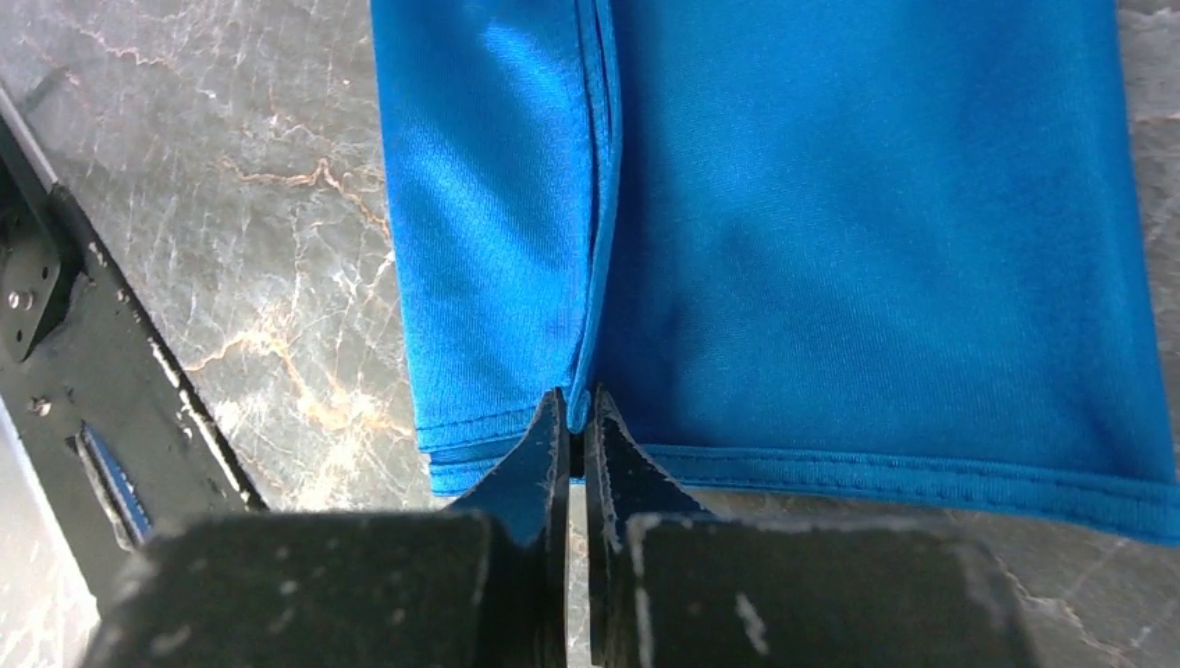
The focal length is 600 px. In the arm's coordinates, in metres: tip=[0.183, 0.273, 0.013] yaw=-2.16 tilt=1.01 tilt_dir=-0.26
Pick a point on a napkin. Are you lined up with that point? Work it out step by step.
Napkin: pixel (863, 223)
Spot straight below the gripper: (593, 401)
Offset right in the image: about 0.064 m
Offset up in the image: about 0.039 m
Image right, in the arm's axes = (cos(yaw), sin(yaw)) = (cos(-2.16), sin(-2.16)) = (-0.556, -0.831)
Image up, in the arm's axes = (-sin(yaw), cos(yaw)) = (0.831, -0.556)
Move = offset right * image right + offset up * image up = 0.064 * (-0.556, -0.831) + 0.039 * (0.831, -0.556) = (-0.003, -0.075) m
New position = tip + move = (0.183, 0.273) + (-0.003, -0.075) = (0.180, 0.198) m
Length of the move = sqrt((-0.003)^2 + (-0.075)^2) = 0.075 m
Lined up (within 0.02 m)? 0.075 >= 0.02, so no
